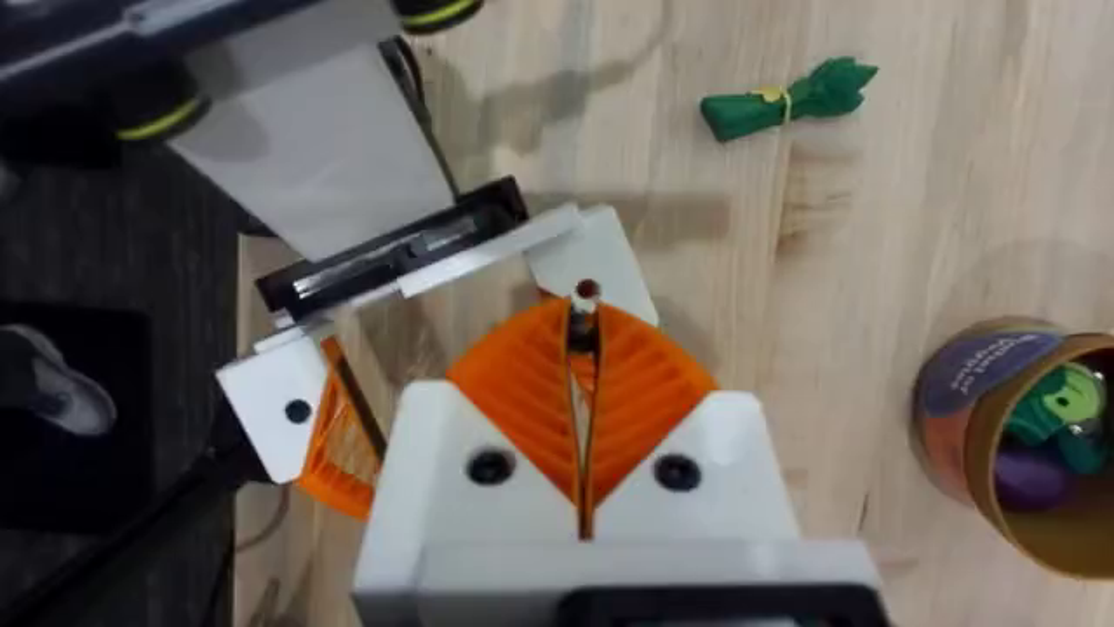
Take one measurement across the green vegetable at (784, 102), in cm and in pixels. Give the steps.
Physical span ≈ 10.3 cm
Edges: (708, 126), (876, 74)
Apparent span = sqrt((876 - 708)^2 + (126 - 74)^2) = 176 px
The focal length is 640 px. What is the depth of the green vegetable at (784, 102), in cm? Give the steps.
Depth = focal length * physical span / apparent span = 640 * 10.3 / 176 = 37.5 cm
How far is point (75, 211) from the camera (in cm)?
125.7
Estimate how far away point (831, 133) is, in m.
0.42
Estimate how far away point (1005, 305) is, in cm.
43.6
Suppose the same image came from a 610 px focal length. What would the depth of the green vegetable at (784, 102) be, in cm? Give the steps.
Depth = focal length * physical span / apparent span = 610 * 10.3 / 176 = 35.7 cm
